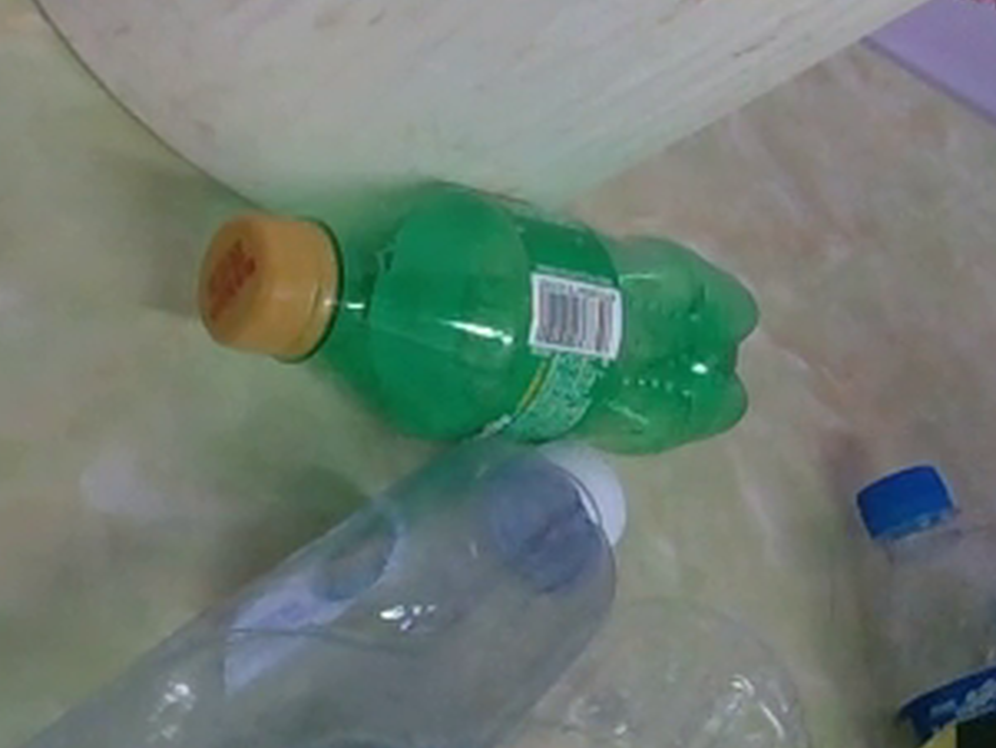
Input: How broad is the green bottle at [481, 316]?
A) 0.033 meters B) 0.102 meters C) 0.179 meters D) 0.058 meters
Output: D
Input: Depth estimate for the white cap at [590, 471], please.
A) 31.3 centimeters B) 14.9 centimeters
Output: A
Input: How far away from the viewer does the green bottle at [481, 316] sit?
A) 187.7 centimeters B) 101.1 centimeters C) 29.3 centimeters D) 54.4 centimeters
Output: C
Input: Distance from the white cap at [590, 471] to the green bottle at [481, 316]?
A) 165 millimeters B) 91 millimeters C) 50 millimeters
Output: C
